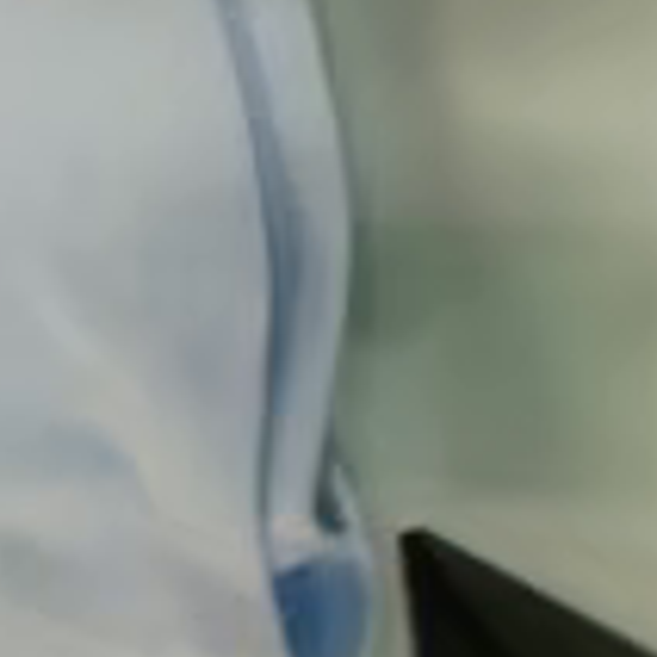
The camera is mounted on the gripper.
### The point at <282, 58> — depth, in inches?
6.7

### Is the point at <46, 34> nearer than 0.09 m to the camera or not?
no

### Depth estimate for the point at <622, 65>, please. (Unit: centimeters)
15.9

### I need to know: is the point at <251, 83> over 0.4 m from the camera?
no

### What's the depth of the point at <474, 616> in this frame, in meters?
0.172

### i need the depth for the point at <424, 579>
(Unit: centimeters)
19.0

